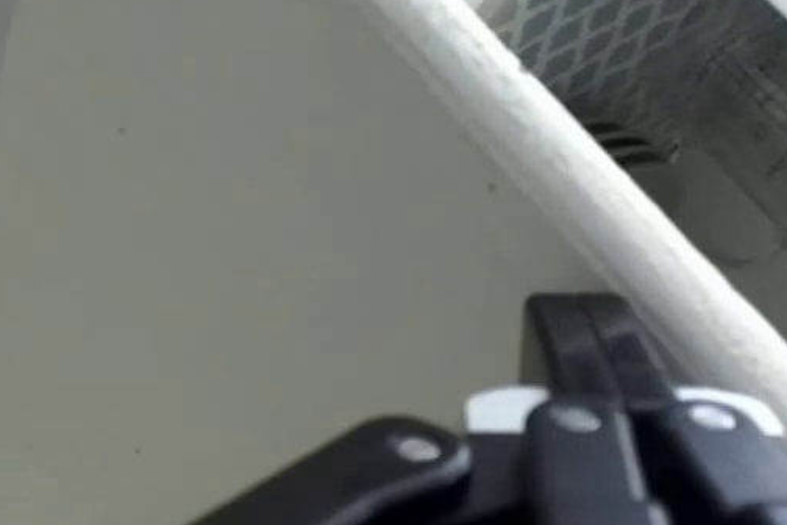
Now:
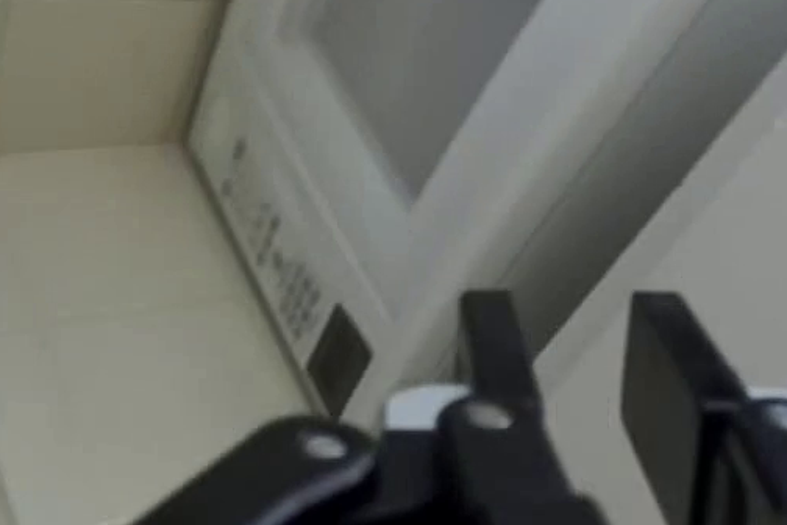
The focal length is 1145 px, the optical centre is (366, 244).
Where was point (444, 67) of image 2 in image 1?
out of view
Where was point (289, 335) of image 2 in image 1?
out of view
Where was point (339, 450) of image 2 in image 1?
on the gripper
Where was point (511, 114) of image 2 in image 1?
out of view
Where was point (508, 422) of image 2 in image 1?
on the gripper
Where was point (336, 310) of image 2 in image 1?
out of view
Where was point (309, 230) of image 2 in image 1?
out of view
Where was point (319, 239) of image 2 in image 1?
out of view
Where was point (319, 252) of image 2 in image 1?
out of view
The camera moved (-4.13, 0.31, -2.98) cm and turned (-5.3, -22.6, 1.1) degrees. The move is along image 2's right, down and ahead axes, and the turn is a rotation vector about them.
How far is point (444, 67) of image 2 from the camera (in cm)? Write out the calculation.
Same point in image 1: out of view, so can't triangulate
Estimated depth ≈ 63.4 cm
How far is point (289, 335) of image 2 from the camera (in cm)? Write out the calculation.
Same point in image 1: out of view, so can't triangulate
Estimated depth ≈ 79.4 cm
